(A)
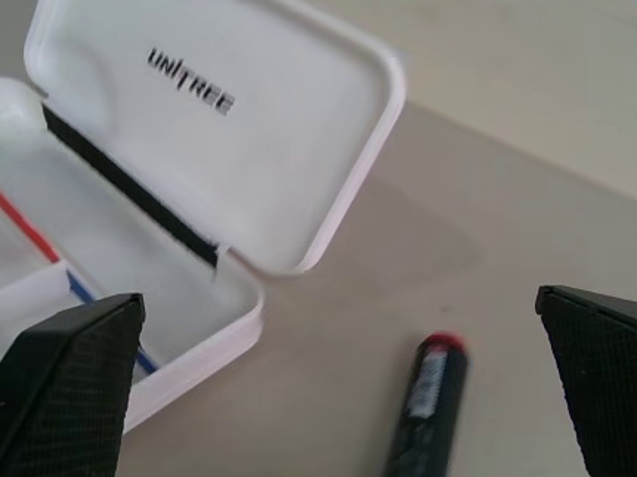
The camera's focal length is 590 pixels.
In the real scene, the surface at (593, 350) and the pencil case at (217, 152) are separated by 21.2 cm, point to point.
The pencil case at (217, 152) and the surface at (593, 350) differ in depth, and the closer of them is the surface at (593, 350).
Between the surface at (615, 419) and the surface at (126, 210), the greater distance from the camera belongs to the surface at (126, 210).
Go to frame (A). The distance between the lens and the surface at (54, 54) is 32.2 cm.
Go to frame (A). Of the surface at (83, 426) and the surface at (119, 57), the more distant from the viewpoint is the surface at (119, 57).
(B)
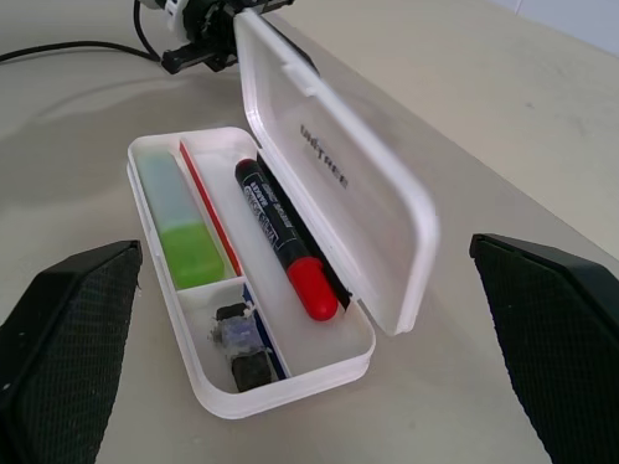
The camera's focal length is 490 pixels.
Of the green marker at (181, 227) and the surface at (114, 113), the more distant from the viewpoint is the surface at (114, 113).
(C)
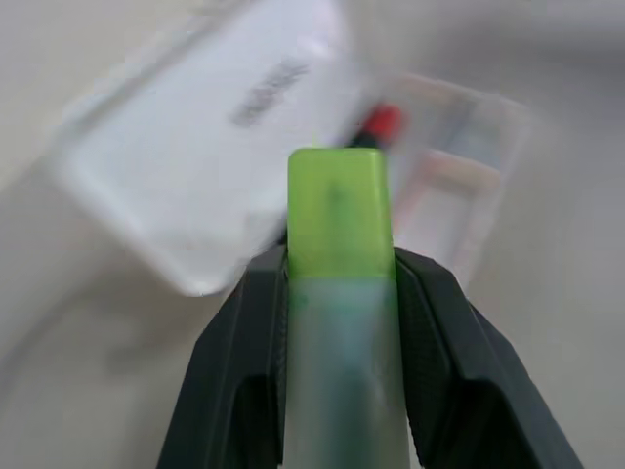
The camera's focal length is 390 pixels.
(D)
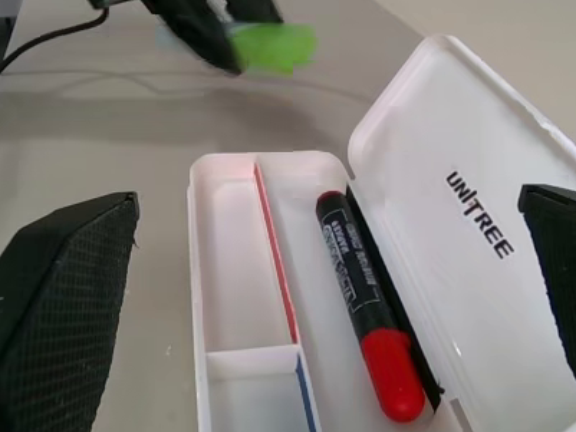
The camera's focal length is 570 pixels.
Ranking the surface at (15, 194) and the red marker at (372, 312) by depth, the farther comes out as the surface at (15, 194).
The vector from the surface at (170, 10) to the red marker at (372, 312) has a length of 17.7 cm.
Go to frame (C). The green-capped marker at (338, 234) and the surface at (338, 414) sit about 3.8 cm from each other.
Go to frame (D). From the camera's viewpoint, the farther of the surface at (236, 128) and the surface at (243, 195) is the surface at (236, 128).
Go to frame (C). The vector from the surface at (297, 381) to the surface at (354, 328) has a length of 1.6 cm.
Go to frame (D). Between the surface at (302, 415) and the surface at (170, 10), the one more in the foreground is the surface at (302, 415).
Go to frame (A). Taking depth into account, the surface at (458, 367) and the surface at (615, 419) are 17.8 cm apart.
